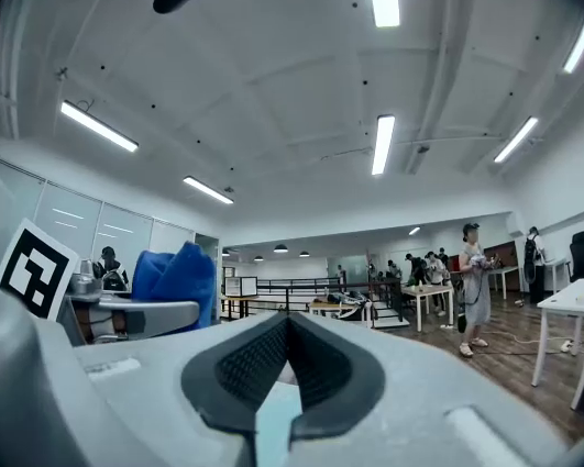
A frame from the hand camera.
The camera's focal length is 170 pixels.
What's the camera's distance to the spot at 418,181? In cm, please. 343.4 cm
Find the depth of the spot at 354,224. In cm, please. 375.6 cm
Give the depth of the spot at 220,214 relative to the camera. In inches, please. 190.3 in
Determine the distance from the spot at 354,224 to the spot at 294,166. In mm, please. 1954 mm
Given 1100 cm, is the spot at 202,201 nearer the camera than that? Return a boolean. true
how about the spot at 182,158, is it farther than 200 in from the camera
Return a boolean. false
